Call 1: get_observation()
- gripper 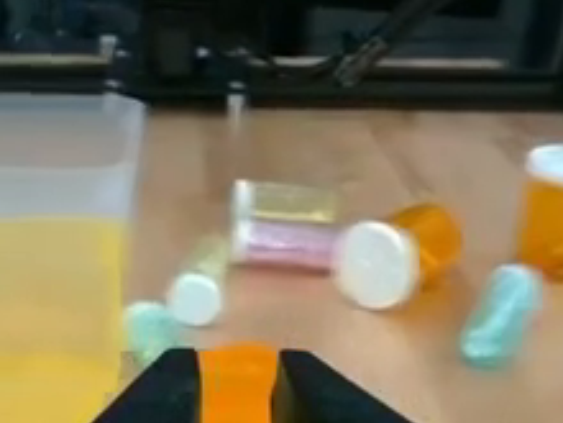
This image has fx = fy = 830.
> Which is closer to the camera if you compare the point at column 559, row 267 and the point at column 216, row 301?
point at column 216, row 301
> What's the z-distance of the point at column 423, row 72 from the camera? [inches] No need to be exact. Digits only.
33
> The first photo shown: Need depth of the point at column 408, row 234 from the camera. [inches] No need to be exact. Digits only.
18
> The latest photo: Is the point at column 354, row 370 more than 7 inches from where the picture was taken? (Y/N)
Y
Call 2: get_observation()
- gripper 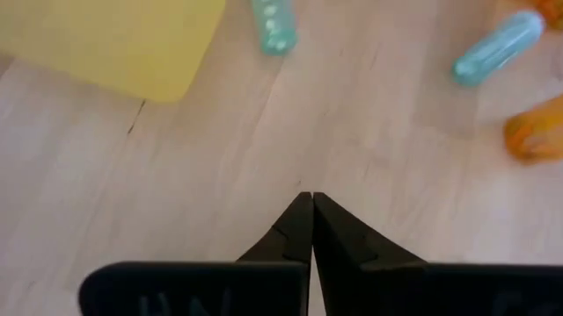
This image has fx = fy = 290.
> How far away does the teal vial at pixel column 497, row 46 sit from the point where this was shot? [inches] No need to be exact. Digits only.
8
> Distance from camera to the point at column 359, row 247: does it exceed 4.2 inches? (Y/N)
N
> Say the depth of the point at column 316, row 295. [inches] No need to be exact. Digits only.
6
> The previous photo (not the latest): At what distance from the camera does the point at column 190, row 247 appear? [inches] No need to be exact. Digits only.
20
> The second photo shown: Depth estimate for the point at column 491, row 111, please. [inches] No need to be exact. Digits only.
8
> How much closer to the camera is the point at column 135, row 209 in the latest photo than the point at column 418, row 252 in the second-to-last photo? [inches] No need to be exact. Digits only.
12
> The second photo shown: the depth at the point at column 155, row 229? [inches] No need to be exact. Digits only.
6
